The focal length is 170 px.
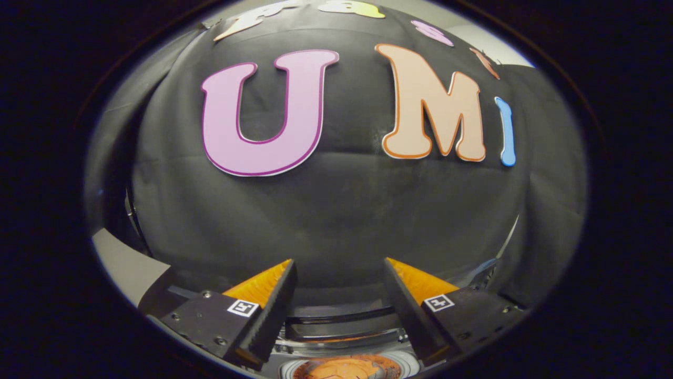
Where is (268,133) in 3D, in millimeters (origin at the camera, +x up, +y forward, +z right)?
(116, 246, -117)

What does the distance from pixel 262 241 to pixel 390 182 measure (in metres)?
0.278

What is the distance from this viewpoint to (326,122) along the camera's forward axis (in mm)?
248

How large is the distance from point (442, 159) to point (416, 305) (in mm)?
314

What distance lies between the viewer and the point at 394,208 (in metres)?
0.315

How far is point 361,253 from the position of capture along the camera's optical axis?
0.342 meters

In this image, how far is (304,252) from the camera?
325 mm

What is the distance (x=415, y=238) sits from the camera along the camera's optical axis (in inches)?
13.80

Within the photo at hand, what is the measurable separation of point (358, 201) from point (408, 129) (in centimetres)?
16.9

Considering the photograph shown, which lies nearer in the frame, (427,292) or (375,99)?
(427,292)

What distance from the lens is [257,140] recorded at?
24.7 centimetres

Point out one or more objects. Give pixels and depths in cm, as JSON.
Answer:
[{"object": "wall", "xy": [337, 210], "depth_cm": 30.2}]

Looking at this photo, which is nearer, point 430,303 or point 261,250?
point 430,303

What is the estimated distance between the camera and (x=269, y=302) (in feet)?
0.254

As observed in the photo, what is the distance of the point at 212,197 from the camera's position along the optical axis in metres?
0.268

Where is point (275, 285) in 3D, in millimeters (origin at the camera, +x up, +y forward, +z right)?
(-72, 101, -46)

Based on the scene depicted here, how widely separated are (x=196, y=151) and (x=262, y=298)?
1.081 feet
